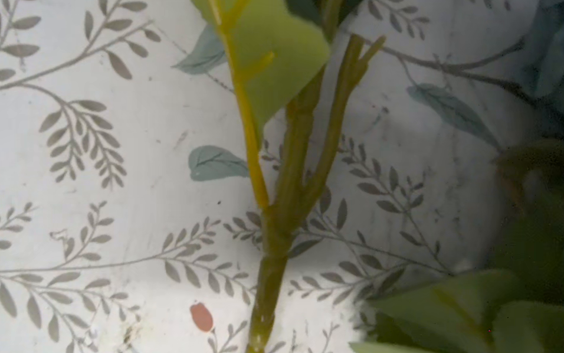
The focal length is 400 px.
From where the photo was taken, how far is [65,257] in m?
0.130

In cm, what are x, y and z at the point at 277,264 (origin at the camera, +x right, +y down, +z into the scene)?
(-0.2, 2.7, 13.2)

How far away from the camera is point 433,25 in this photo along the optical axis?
0.134m

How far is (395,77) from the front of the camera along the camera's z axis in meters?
0.134

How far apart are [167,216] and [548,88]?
0.121m

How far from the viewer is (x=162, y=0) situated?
0.128 metres

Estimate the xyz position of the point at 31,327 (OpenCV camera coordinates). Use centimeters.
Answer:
(-8.3, 4.7, 13.0)

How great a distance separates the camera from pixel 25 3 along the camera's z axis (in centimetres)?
12.5

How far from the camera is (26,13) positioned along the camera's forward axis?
125 mm

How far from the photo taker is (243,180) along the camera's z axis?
13.3cm

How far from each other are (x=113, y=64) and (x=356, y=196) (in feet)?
0.294

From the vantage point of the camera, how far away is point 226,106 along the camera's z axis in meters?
0.131

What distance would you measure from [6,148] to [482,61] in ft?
0.524

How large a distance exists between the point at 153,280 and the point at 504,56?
0.139m

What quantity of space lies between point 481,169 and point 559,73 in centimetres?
4.0

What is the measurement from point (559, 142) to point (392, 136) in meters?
0.049

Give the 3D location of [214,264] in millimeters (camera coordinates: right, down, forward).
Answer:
(-23, 27, 133)

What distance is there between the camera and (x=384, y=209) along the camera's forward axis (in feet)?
0.447
